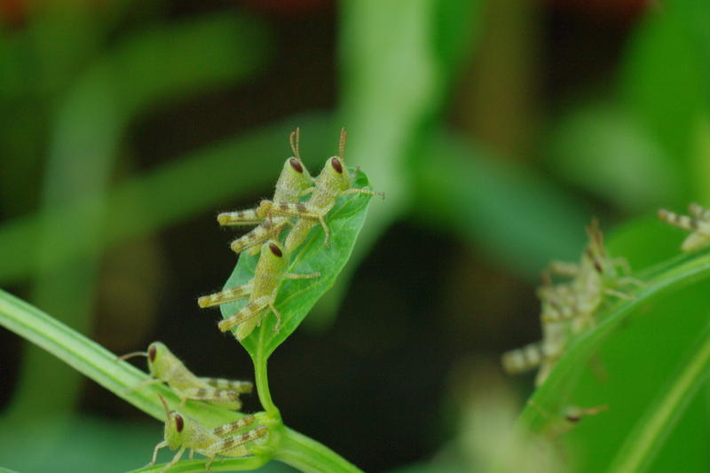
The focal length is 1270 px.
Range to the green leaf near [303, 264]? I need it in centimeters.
9.5
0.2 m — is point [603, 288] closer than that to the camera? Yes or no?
yes
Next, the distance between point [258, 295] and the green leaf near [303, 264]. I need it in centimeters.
0.4
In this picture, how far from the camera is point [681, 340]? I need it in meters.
0.124
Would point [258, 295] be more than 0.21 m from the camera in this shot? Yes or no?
no
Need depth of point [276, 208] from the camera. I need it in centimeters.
9.9
